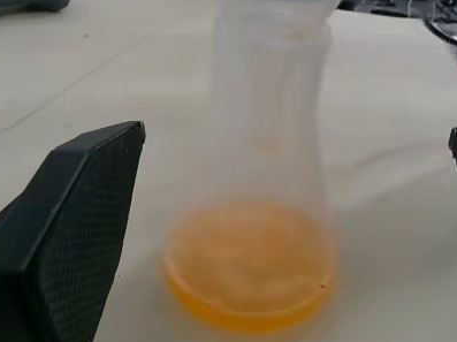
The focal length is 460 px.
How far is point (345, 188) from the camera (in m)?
0.292
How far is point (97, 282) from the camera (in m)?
0.074
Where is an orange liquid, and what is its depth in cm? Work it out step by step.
Pixel: (246, 264)
Edge pixels: (164, 266), (333, 266)
Size in the image = 333 - 164 = 169 px
Physical size ≈ 8.3 cm
Distance = focal length * physical size / size in the image = 460 * 8.3 / 169 = 22.6 cm
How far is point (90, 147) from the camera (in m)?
0.075
